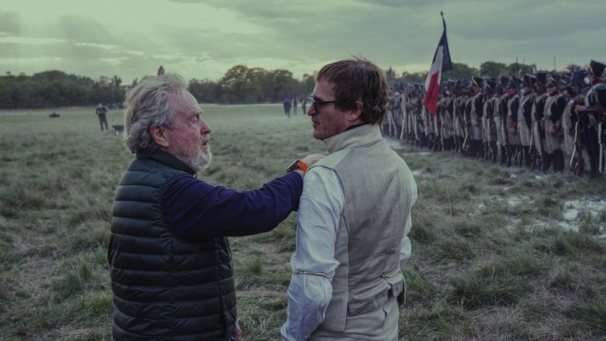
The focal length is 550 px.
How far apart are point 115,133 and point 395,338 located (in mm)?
27520

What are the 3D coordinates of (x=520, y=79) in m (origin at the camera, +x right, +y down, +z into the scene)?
(5.15, -2.15, 13.16)

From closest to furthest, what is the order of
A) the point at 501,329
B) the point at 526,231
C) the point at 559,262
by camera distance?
the point at 501,329, the point at 559,262, the point at 526,231

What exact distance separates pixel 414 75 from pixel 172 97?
41.4 meters

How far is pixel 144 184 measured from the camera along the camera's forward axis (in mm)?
2010

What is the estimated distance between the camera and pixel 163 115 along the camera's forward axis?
2.08 meters

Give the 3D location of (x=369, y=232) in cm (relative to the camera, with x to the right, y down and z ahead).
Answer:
(23, 21, 191)

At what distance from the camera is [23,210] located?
8.73m

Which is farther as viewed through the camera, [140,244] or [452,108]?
[452,108]

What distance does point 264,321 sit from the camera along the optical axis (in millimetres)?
4262

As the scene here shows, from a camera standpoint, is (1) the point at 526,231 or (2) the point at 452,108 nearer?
(1) the point at 526,231

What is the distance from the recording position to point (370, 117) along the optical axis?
196 cm

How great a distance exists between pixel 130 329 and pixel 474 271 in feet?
11.9

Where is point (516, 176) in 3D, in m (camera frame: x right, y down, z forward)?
(4.27, 0.12, 11.05)

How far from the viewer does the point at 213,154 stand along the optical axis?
56.7ft

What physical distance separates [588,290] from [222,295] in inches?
143

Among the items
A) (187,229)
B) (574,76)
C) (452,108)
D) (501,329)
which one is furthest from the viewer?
(452,108)

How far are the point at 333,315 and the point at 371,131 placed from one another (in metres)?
0.66

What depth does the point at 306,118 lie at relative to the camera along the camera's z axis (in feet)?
146

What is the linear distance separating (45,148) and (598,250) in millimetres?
17689

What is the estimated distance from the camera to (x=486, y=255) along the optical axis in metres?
5.62

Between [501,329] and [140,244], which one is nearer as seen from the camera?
[140,244]

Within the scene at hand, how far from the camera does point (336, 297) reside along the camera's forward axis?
1.89 meters
